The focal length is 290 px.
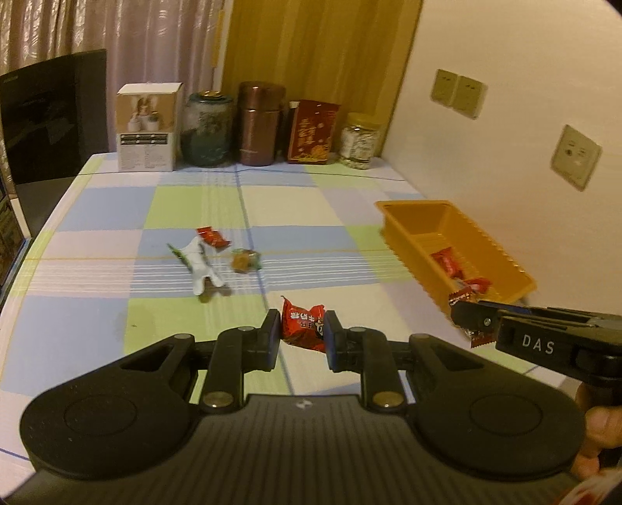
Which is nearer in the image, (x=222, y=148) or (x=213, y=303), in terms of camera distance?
(x=213, y=303)

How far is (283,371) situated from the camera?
11.48 inches

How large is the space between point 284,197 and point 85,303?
0.417m

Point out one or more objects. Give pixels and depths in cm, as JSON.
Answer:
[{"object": "checked counter", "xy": [116, 217], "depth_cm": 43.4}, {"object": "green-and-amber sweet", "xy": [244, 260], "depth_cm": 39.5}, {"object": "bright red snack packet", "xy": [303, 324], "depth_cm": 13.6}, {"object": "white wrapper", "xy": [200, 267], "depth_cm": 36.5}, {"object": "small red packet", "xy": [212, 236], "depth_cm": 42.8}]

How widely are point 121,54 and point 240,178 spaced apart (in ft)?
3.877

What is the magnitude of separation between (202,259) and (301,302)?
14.6cm

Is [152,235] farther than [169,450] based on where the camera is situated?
Yes

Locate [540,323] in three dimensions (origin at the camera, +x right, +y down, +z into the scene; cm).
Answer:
(11.5, 3.8, 10.2)

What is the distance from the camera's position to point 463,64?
0.514 metres

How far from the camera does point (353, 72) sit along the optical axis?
0.686m

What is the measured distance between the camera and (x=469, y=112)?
0.535 metres

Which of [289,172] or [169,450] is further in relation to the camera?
[289,172]

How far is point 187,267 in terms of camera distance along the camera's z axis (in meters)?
0.383

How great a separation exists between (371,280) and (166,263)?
301 millimetres

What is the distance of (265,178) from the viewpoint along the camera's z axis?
0.637 m

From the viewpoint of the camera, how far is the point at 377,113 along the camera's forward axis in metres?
0.786

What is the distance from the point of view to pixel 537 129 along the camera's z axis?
38.1 cm

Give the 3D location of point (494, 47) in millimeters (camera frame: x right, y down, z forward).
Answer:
(418, -431, 418)
